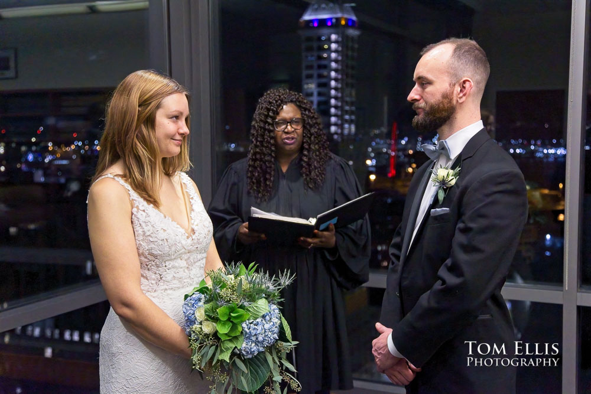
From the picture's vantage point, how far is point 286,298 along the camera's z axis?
2.84 metres

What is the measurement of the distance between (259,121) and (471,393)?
5.57 feet

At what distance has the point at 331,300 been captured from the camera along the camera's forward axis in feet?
9.45

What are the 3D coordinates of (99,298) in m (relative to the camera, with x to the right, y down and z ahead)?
(-1.14, 0.59, 3.25)

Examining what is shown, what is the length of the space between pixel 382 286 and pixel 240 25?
2.06m

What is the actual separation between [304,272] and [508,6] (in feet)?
6.71

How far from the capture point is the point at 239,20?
12.9ft

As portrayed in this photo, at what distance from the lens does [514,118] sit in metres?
3.39

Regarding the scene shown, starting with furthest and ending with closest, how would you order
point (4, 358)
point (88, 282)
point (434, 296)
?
point (88, 282)
point (4, 358)
point (434, 296)

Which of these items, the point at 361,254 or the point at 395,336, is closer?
the point at 395,336

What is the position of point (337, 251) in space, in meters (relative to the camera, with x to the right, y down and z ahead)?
(0.22, 0.28, 2.86)

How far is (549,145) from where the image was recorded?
3295 mm

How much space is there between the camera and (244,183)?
116 inches

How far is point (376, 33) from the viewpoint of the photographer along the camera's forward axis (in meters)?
3.74

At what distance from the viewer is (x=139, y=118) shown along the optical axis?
6.05 feet

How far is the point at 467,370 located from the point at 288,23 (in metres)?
2.83

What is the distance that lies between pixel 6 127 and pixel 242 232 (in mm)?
1217

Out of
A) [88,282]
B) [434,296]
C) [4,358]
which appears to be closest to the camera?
[434,296]

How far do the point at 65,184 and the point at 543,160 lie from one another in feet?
9.08

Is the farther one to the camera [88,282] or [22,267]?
[88,282]

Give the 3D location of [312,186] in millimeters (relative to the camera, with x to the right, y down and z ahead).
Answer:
(90, -55, 2865)

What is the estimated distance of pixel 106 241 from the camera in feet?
5.65

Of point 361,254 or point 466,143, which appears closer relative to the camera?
point 466,143
